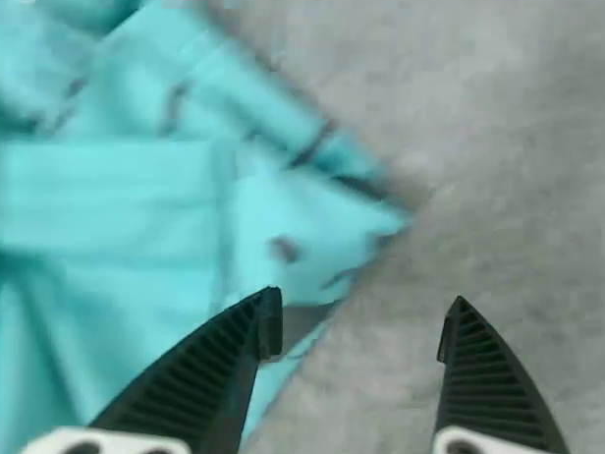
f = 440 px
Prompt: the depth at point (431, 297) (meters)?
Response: 0.169 m

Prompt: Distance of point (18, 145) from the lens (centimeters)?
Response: 14.7 cm

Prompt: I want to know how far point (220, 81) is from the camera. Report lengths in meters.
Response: 0.147 m

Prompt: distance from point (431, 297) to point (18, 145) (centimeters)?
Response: 15.4 cm

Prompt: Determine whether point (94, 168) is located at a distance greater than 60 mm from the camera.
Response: Yes

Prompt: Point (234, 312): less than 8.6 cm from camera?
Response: No

